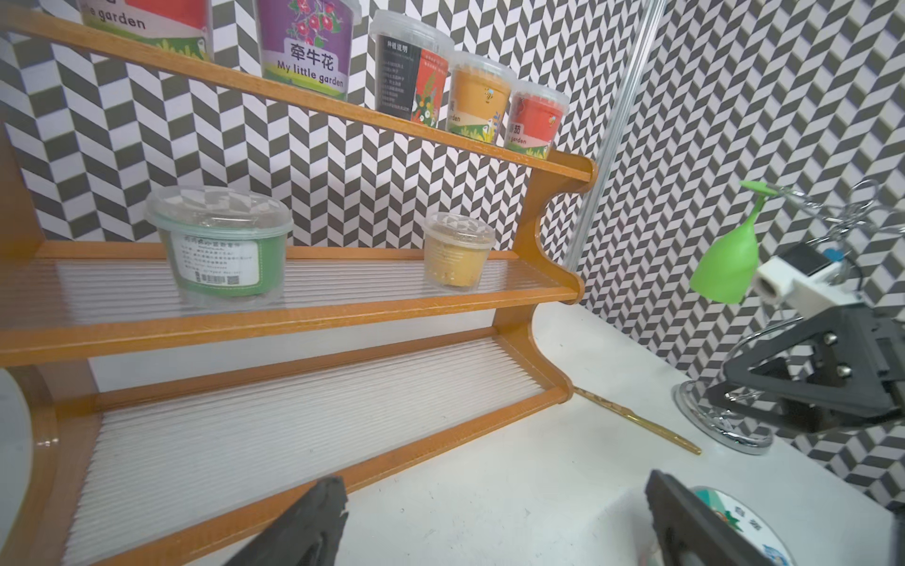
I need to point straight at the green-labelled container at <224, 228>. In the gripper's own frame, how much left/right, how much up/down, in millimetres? left by 164 mm, up by 33 mm
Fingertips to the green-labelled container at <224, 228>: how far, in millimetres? 219 mm
